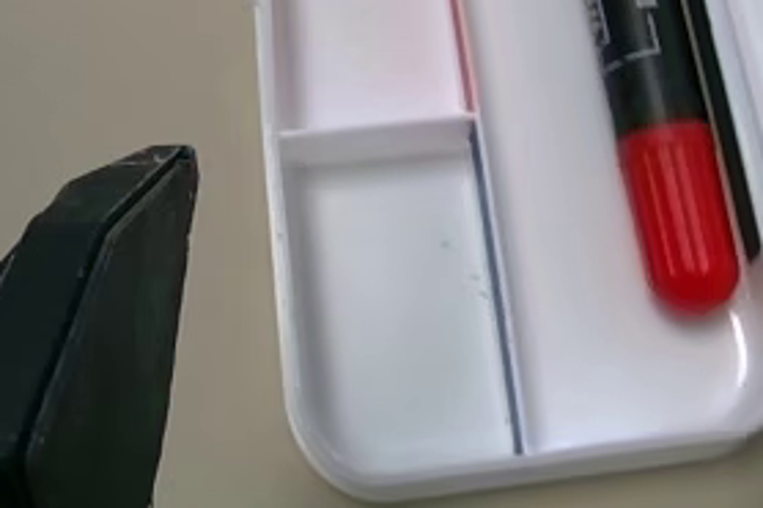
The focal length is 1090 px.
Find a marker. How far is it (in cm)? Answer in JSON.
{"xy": [668, 152], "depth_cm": 19.7}
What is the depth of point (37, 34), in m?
0.22
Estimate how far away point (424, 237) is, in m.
0.20
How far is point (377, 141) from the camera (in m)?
0.20
